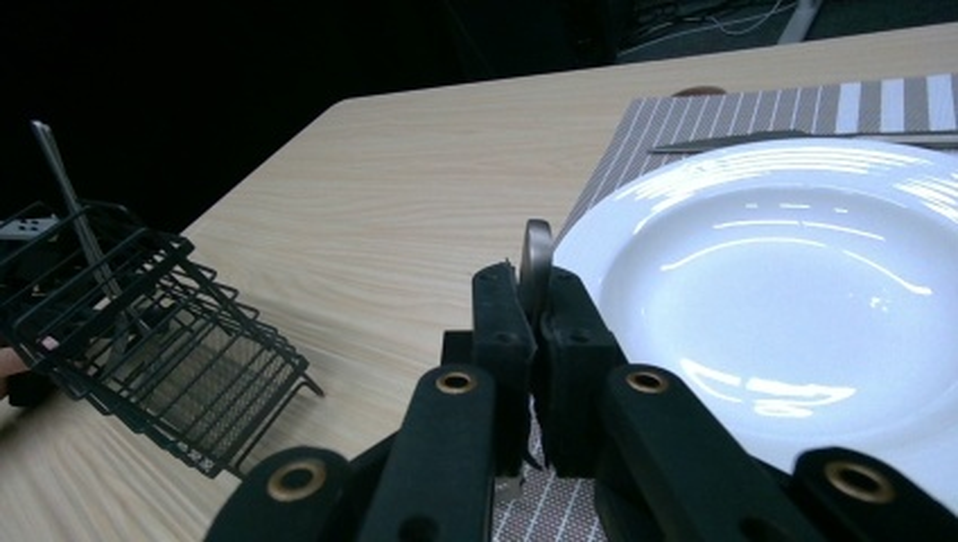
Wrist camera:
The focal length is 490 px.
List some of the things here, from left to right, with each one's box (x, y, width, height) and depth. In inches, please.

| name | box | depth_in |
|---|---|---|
| striped placemat | [493, 75, 465, 467] | 8.4 |
| white plate | [554, 140, 404, 373] | 9.4 |
| table knife | [648, 129, 310, 25] | 11.3 |

